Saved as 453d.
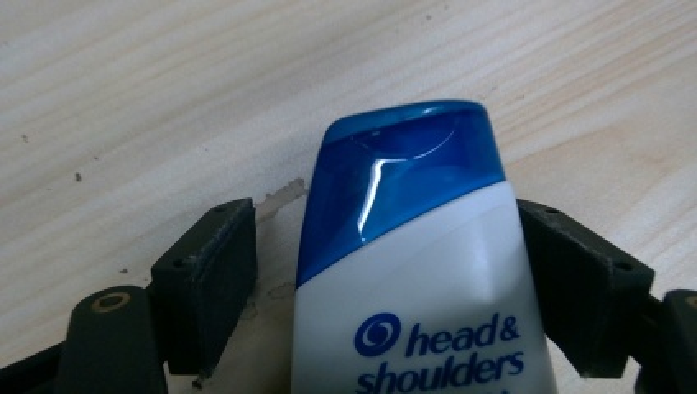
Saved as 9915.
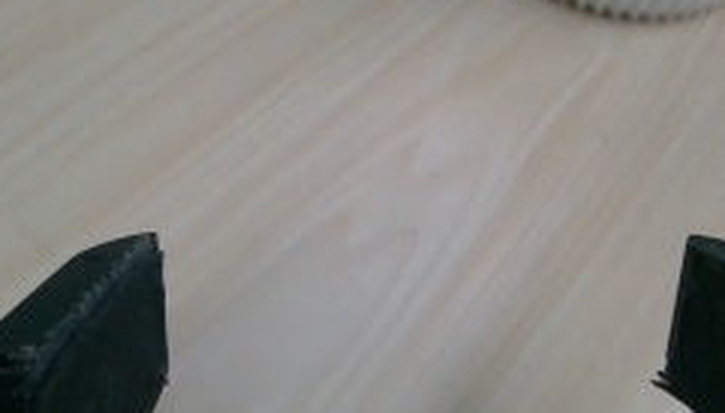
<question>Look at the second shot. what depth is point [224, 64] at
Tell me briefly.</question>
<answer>Estimated at 257 mm.</answer>
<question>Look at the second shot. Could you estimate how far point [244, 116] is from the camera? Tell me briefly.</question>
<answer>Approximately 241 mm.</answer>
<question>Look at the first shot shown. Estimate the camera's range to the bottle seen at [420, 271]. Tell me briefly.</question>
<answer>Roughly 71 mm.</answer>
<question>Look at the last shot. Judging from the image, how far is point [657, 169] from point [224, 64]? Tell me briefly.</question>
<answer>165 mm</answer>
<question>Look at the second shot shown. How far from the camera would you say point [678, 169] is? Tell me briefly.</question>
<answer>The depth is 226 mm.</answer>
